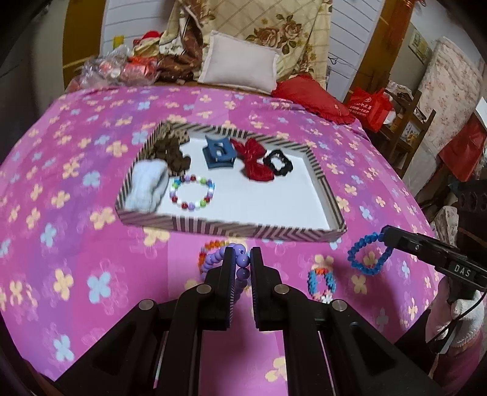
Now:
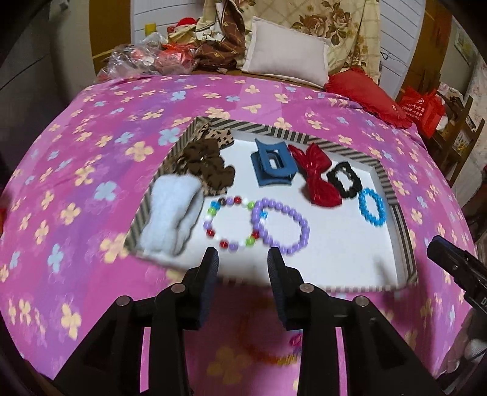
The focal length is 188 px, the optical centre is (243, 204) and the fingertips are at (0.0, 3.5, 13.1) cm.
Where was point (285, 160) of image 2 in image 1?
[227, 150]
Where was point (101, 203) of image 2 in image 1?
[88, 188]
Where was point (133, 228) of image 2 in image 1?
[119, 197]
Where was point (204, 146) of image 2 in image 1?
[168, 143]
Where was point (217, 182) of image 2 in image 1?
[178, 165]
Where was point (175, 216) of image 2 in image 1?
[150, 185]
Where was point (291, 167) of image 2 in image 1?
[231, 154]
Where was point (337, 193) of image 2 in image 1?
[269, 172]
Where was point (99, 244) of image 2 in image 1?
[89, 216]
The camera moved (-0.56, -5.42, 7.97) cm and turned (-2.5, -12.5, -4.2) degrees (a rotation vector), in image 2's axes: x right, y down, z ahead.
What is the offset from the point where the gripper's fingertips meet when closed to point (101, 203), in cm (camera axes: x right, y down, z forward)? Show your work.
Same point in image 1: (88, 188)
Lens distortion: too large to triangulate
Estimated depth ≈ 20.1 cm
Right of the camera ≈ -19.3 cm
Down from the camera ≈ -0.1 cm
Offset = (right, down, depth) - fingertips = (-19.3, -0.1, 20.1) - (0.0, 3.5, 13.1) = (-19.3, -3.6, 7.0) cm
If I closed now, would that point be between the fingertips? no
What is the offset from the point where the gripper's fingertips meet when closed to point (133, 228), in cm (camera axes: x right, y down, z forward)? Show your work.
Same point in image 1: (119, 197)
Lens distortion: too large to triangulate
Estimated depth ≈ 15.2 cm
Right of the camera ≈ -10.3 cm
Down from the camera ≈ 2.2 cm
Offset = (right, down, depth) - fingertips = (-10.3, 2.2, 15.2) - (0.0, 3.5, 13.1) = (-10.3, -1.3, 2.1) cm
If I closed now, would that point be between the fingertips? no
